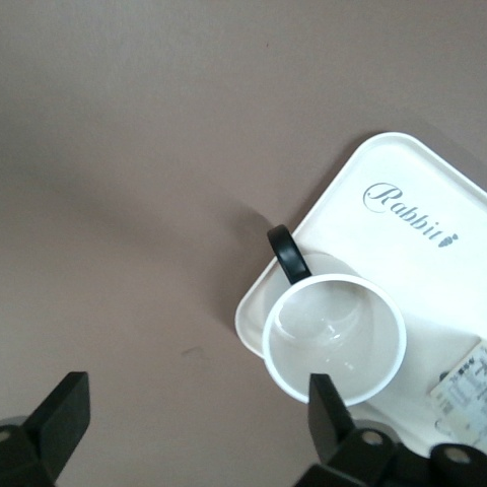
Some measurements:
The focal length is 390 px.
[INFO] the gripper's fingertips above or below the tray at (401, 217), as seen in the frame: below
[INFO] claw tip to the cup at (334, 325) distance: 0.203m
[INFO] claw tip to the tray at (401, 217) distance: 0.239m
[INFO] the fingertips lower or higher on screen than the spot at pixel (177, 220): lower
